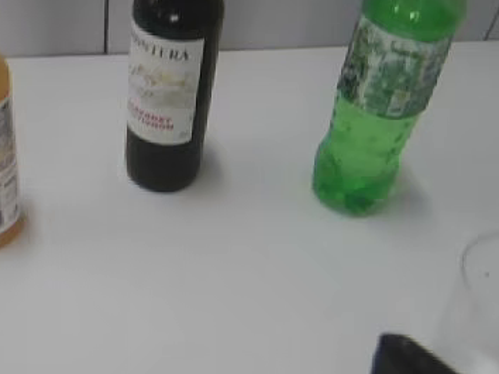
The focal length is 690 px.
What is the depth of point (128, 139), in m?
0.507
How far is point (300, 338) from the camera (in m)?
0.447
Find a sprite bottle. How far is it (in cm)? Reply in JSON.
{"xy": [385, 74], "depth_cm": 42.8}
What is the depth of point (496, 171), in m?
0.582
